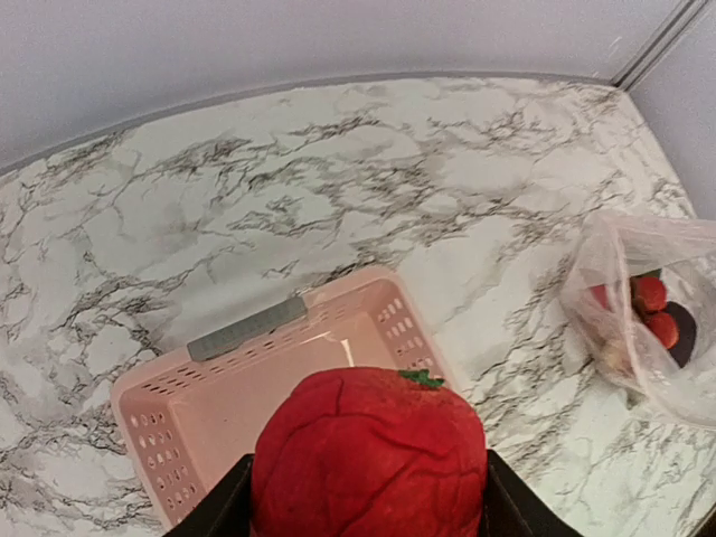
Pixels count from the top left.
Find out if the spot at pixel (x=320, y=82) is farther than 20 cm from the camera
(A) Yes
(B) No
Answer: A
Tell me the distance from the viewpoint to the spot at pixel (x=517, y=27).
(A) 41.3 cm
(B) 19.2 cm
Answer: A
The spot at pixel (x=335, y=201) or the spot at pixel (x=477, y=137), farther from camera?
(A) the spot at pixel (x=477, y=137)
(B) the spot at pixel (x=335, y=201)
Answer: A
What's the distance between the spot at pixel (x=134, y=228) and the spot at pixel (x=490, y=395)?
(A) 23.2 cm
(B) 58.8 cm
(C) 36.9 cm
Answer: C
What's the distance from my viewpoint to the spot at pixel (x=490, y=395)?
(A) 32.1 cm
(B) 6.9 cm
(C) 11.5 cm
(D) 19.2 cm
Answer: A
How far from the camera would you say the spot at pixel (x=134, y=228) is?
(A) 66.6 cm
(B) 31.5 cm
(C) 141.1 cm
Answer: B
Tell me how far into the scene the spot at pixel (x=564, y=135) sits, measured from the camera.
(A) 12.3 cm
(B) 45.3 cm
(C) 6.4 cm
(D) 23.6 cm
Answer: B
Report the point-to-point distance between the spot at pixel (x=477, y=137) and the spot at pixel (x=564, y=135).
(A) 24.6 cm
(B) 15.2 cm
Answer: B
